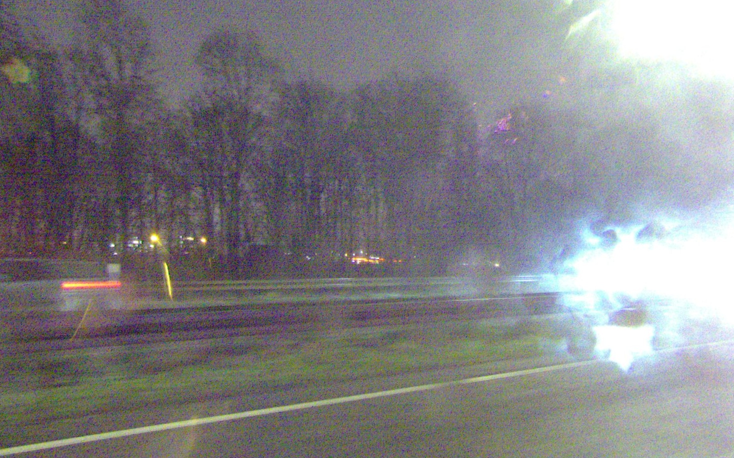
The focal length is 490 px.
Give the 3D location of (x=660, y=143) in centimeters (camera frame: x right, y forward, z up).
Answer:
(2231, 3742, 623)

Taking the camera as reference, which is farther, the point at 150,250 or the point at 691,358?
the point at 150,250

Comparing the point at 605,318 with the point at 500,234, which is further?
the point at 500,234

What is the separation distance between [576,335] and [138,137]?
77.4ft

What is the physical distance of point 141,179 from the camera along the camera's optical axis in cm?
2644

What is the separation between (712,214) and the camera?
41.1 ft

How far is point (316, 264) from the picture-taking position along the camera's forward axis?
22.6 m

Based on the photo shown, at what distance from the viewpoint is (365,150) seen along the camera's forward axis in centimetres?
2673

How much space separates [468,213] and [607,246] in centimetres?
977

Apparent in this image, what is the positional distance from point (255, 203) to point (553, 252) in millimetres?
17050

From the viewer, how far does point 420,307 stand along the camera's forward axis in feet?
23.5

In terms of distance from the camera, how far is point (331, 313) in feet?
21.3

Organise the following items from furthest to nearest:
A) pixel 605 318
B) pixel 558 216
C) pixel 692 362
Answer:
pixel 558 216 → pixel 605 318 → pixel 692 362

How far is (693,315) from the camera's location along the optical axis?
10.2 m

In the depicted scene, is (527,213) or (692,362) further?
(527,213)

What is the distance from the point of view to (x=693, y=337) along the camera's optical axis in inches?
326

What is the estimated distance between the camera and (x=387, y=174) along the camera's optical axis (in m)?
25.3

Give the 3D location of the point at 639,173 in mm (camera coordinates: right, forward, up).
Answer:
(21169, 38135, 4167)

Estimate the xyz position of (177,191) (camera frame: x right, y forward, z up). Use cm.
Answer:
(-1062, 2792, 202)

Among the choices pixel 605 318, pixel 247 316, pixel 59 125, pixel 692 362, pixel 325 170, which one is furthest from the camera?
pixel 59 125

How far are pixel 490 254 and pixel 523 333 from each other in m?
19.0

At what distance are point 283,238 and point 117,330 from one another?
1819 cm

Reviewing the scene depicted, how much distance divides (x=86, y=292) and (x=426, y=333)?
25.4 ft
